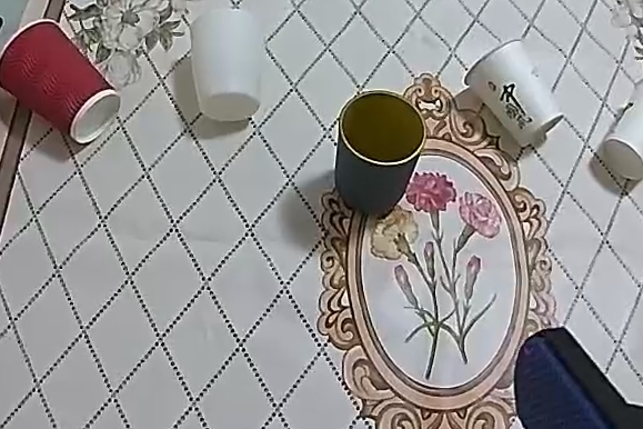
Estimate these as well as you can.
Suppose the picture is reflected across a vertical line. Would the red ribbed paper cup @ (44, 71) then sit to the right or left of the white cup @ (506, 81)?

right

Which would a vertical shutter slit moving right-to-left across the frame expose first, the red ribbed paper cup @ (44, 71) or the white cup @ (506, 81)?

the white cup

